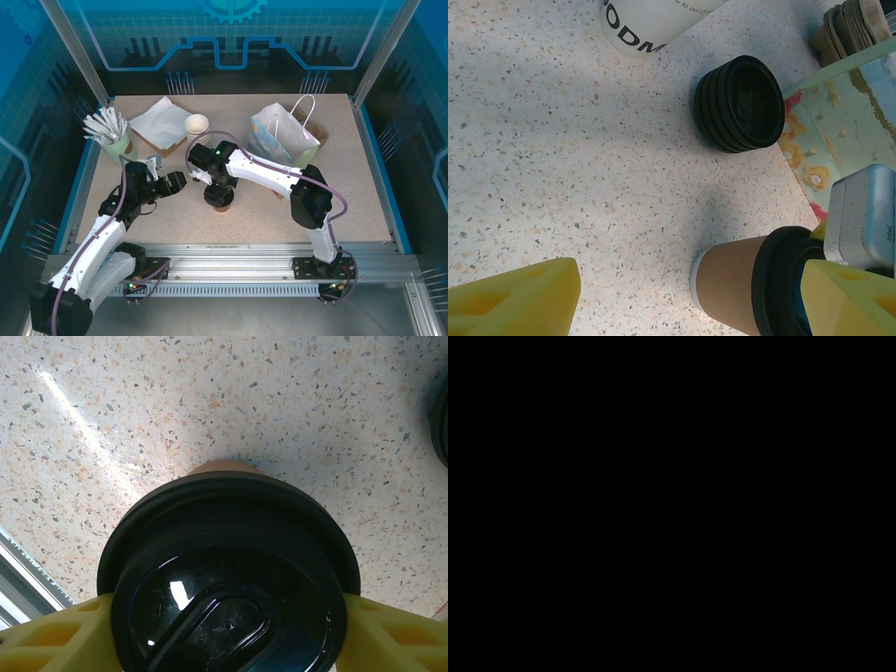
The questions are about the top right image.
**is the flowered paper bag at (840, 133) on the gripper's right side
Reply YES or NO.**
YES

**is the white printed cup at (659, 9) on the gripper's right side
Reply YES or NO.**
NO

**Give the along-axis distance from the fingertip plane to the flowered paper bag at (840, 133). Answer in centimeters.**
24.6

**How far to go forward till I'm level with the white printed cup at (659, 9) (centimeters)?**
17.5

